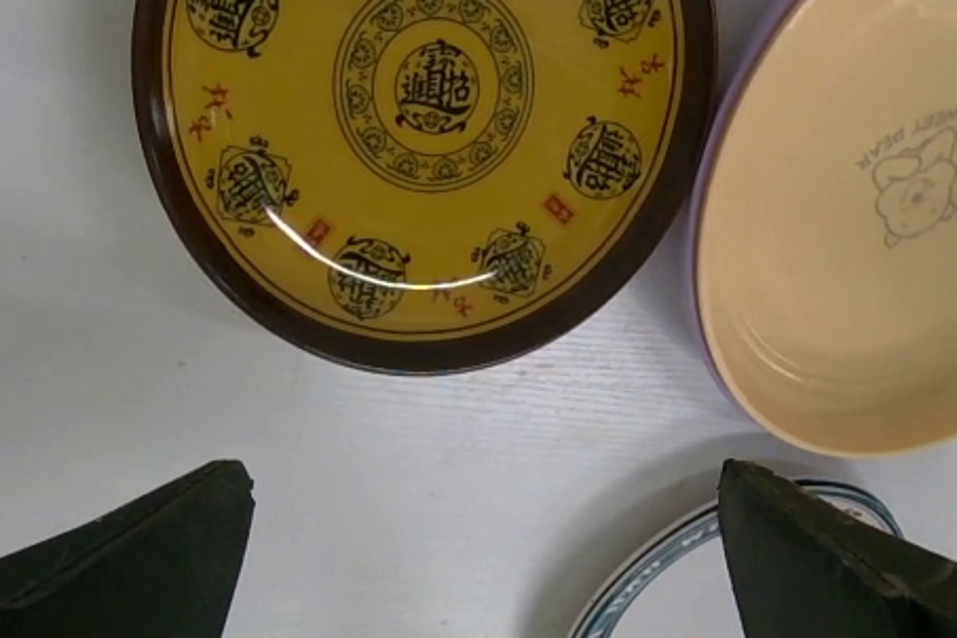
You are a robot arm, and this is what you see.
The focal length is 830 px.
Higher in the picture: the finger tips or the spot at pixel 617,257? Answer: the spot at pixel 617,257
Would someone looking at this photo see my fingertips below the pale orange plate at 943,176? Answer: yes
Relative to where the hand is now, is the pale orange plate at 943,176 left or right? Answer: right
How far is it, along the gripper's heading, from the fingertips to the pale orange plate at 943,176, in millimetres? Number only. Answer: 168
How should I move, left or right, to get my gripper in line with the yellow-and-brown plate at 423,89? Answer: left
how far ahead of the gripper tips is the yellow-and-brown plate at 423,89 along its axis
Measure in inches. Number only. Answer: 4.5
